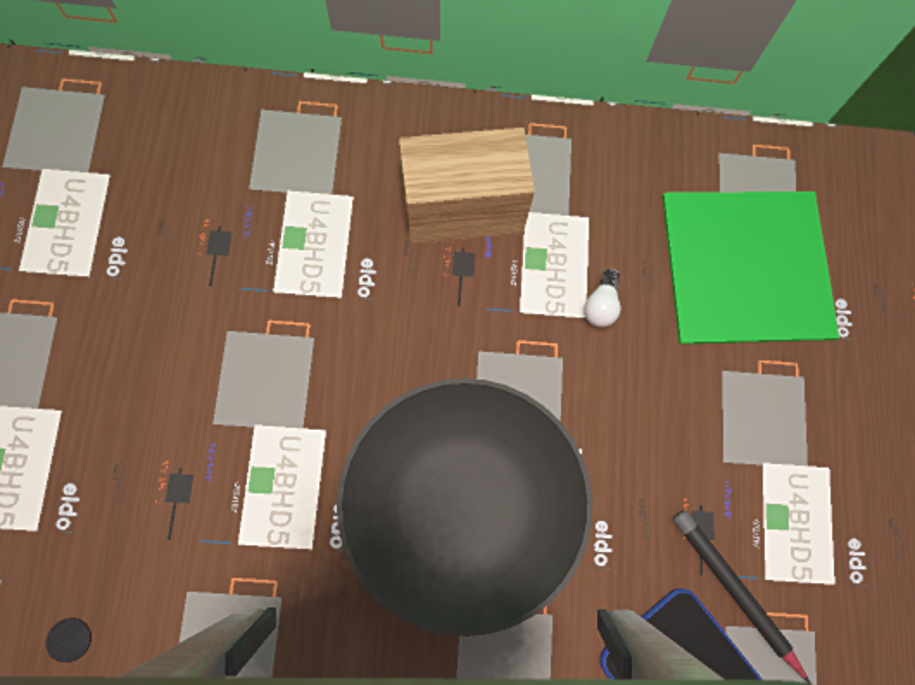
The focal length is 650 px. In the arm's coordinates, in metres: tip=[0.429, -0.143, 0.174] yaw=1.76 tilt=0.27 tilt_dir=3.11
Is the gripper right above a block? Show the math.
Block: at (466, 185)
Where the gripper would land: (437, 578)
Offset right in the picture: about 0.014 m
Offset up in the picture: about 0.231 m
Picture right, in the arm's axes = (cos(yaw), sin(yaw)) = (cos(1.76), sin(1.76)) = (-0.188, 0.982)
Picture up, in the arm's axes = (-sin(yaw), cos(yaw)) = (-0.982, -0.188)
Move = offset right * picture right + offset up * picture up = 0.014 * (-0.188, 0.982) + 0.231 * (-0.982, -0.188) = (-0.229, -0.030) m
Goal = tip + move = (0.429, -0.143) + (-0.229, -0.030) = (0.200, -0.173) m
Length of the move = sqrt((-0.229)^2 + (-0.030)^2) = 0.231 m
Lined up (within 0.02 m)? 0.231 >= 0.02, so no
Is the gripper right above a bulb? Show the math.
Bulb: at (605, 301)
Where the gripper would land: (437, 578)
Offset right in the picture: about 0.103 m
Offset up in the picture: about 0.171 m
Picture right, in the arm's axes = (cos(yaw), sin(yaw)) = (cos(1.76), sin(1.76)) = (-0.188, 0.982)
Picture up, in the arm's axes = (-sin(yaw), cos(yaw)) = (-0.982, -0.188)
Move = offset right * picture right + offset up * picture up = 0.103 * (-0.188, 0.982) + 0.171 * (-0.982, -0.188) = (-0.187, 0.069) m
Goal = tip + move = (0.429, -0.143) + (-0.187, 0.069) = (0.242, -0.074) m
Length of the move = sqrt((-0.187)^2 + 0.069^2) = 0.199 m
Lined up (within 0.02 m)? 0.199 >= 0.02, so no
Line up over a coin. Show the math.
Coin: at (68, 641)
Where the gripper would land: (437, 578)
Offset right in the picture: about -0.211 m
Offset up in the picture: about -0.036 m
Picture right, in the arm's axes = (cos(yaw), sin(yaw)) = (cos(1.76), sin(1.76)) = (-0.188, 0.982)
Picture up, in the arm's axes = (-sin(yaw), cos(yaw)) = (-0.982, -0.188)
Move = offset right * picture right + offset up * picture up = -0.211 * (-0.188, 0.982) + (-0.036) * (-0.982, -0.188) = (0.075, -0.200) m
Goal = tip + move = (0.429, -0.143) + (0.075, -0.200) = (0.504, -0.343) m
Length of the move = sqrt(0.075^2 + (-0.200)^2) = 0.214 m
Lined up already (within 0.02 m)? 0.214 >= 0.02, so no
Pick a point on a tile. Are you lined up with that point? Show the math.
Tile: at (748, 268)
Where the gripper would land: (437, 578)
Offset right in the picture: about 0.207 m
Offset up in the picture: about 0.205 m
Picture right, in the arm's axes = (cos(yaw), sin(yaw)) = (cos(1.76), sin(1.76)) = (-0.188, 0.982)
Picture up, in the arm's axes = (-sin(yaw), cos(yaw)) = (-0.982, -0.188)
Move = offset right * picture right + offset up * picture up = 0.207 * (-0.188, 0.982) + 0.205 * (-0.982, -0.188) = (-0.240, 0.165) m
Goal = tip + move = (0.429, -0.143) + (-0.240, 0.165) = (0.189, 0.022) m
Length of the move = sqrt((-0.240)^2 + 0.165^2) = 0.291 m
Lined up (within 0.02 m)? 0.291 >= 0.02, so no
